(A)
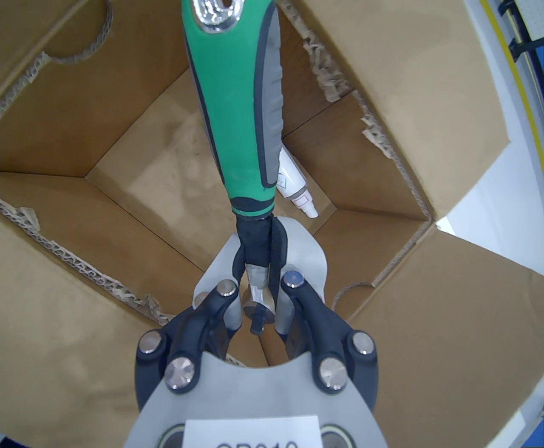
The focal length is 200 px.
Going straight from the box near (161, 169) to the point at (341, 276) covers 261 mm.
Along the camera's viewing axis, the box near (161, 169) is 268 mm out.
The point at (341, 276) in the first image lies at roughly 230 mm from the camera.
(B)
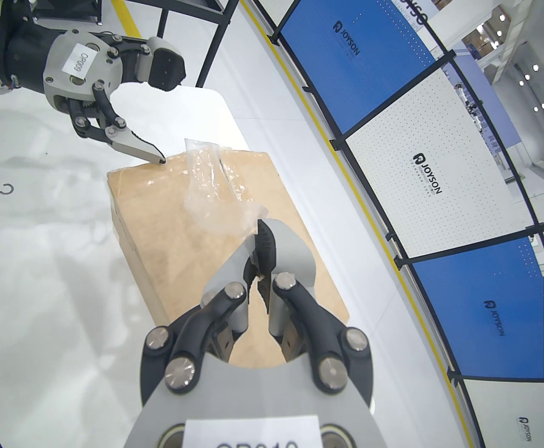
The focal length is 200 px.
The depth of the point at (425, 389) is 1786 mm.
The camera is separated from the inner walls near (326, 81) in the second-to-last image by 156 mm.
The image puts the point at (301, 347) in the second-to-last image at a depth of 74 mm.
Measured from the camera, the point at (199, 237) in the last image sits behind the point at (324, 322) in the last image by 154 mm.
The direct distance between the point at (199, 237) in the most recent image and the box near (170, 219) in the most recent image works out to 35 mm.
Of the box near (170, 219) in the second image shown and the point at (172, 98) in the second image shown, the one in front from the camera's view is the box near (170, 219) in the second image shown.
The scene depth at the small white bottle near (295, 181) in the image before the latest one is 276 mm.
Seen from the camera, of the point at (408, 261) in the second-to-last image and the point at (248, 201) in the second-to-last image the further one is the point at (408, 261) in the second-to-last image.
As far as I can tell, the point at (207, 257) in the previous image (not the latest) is 304 mm from the camera.
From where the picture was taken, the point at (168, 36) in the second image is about 1418 mm away.
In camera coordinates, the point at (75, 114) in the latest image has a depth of 164 mm.
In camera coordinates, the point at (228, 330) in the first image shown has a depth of 90 mm.
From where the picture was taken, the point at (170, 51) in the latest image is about 203 mm away.
